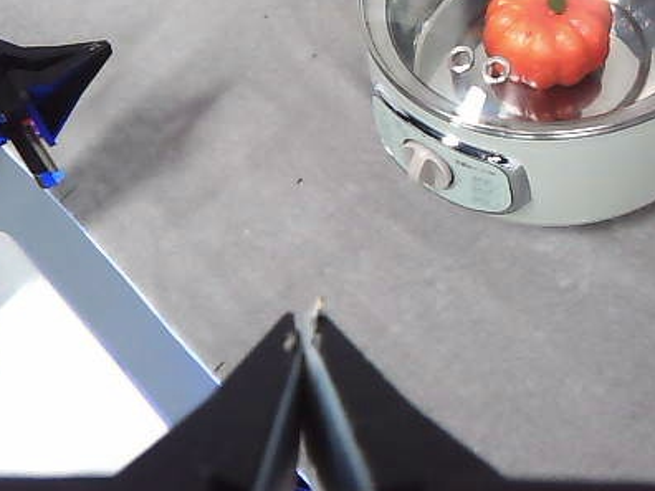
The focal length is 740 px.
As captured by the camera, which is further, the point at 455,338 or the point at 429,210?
the point at 429,210

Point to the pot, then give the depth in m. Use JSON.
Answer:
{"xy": [556, 166], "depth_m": 0.445}

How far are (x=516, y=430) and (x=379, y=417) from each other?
41.7 centimetres

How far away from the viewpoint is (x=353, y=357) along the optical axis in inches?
4.34

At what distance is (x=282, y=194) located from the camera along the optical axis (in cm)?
59.1

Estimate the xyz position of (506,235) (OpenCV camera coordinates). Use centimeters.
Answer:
(12.8, -0.7, 53.6)

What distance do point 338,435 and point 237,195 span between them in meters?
0.516

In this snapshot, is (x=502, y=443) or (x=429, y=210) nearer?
(x=502, y=443)

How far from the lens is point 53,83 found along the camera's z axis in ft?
1.657

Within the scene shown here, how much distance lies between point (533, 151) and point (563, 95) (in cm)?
9.1

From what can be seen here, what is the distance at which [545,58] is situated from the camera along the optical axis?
47.9cm

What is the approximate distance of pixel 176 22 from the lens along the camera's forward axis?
2.268ft

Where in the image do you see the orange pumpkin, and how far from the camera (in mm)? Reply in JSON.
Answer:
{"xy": [551, 30], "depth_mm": 472}

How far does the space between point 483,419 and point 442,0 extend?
29.7cm

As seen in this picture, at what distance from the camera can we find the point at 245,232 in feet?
1.918

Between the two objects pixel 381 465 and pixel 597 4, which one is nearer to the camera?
pixel 381 465

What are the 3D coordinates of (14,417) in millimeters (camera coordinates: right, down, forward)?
(-233, 128, 562)

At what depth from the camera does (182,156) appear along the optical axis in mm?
628

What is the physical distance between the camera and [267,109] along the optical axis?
0.627m
